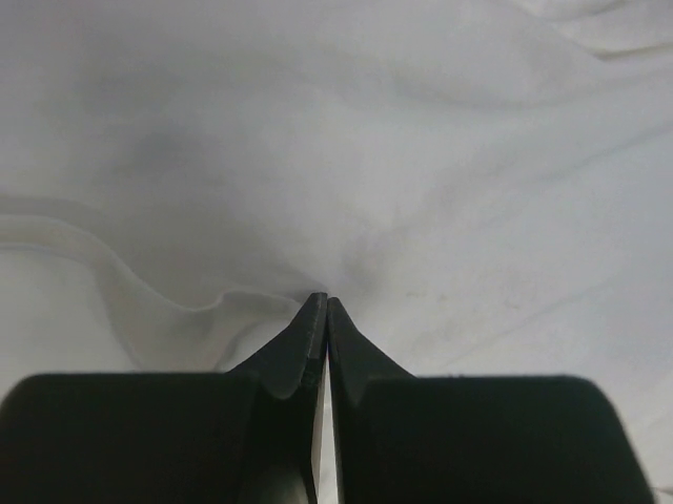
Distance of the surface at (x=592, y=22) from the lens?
5.0 inches

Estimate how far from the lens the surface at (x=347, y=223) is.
5.5 inches

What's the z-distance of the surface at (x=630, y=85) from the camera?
5.4 inches

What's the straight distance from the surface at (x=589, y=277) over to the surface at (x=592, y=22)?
3.9 inches

